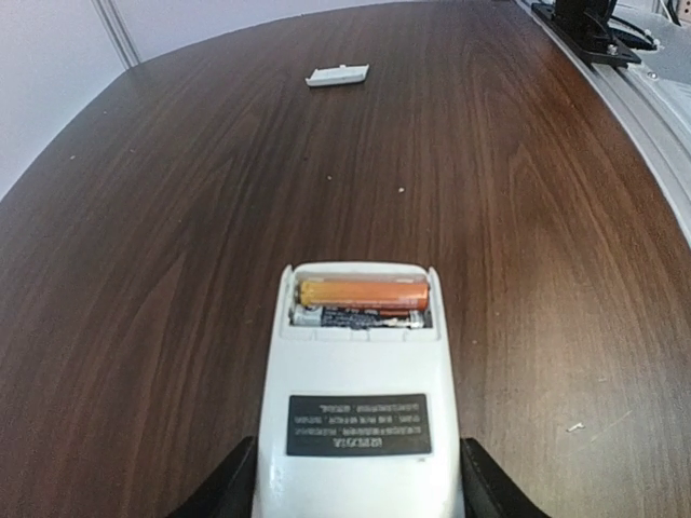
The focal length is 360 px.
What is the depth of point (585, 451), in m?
0.10
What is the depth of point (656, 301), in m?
0.12
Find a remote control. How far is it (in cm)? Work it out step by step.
Pixel: (358, 390)
Endpoints: (263, 390), (454, 390)
Apparent size = 454 − 263 = 191 px
Real size ≈ 5.2 cm
Distance = focal length × real size / apparent size = 360 × 5.2 / 191 = 9.8 cm
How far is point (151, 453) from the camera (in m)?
0.12
